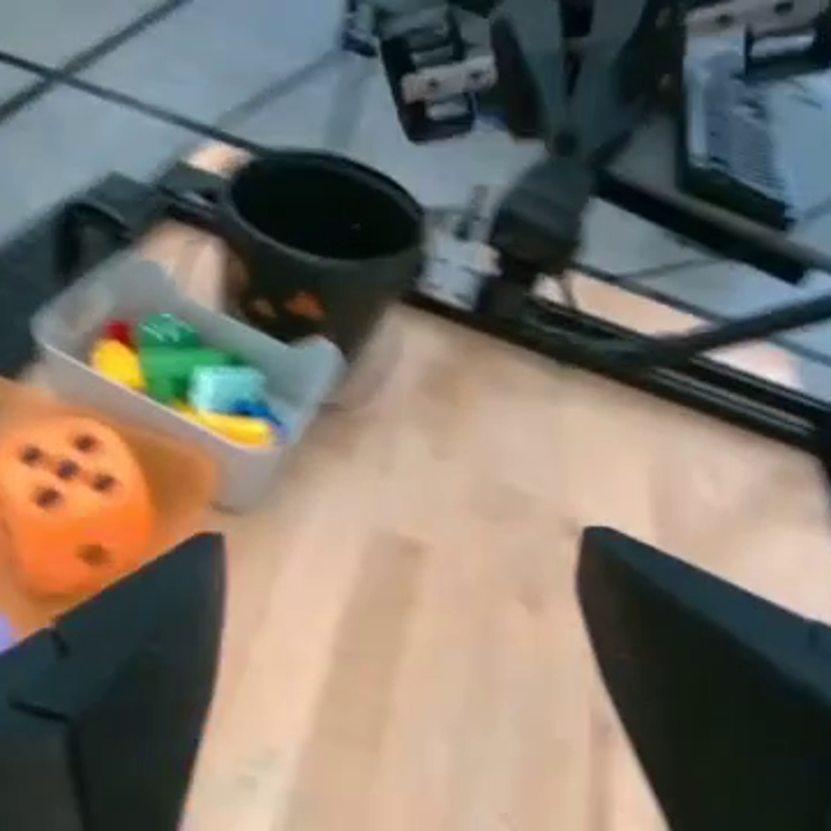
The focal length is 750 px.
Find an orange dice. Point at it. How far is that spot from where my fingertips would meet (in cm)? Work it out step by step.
Where the fingertips would meet: pixel (398, 554), depth ≈ 11.0 cm
Orange dice: pixel (70, 474), depth ≈ 45.4 cm
Ahead = object depth - fingertip depth = 45.4 - 11.0 = 34.4 cm
Right of the fingertips ≈ -16.7 cm
Down from the fingertips ≈ 1.2 cm
Total distance = √(ahead² + right² + down²) = √(34.4² + (-16.7)² + 1.2²) = 38.3 cm
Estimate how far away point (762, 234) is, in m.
0.94
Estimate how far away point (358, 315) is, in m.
0.61
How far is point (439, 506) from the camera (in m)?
0.60
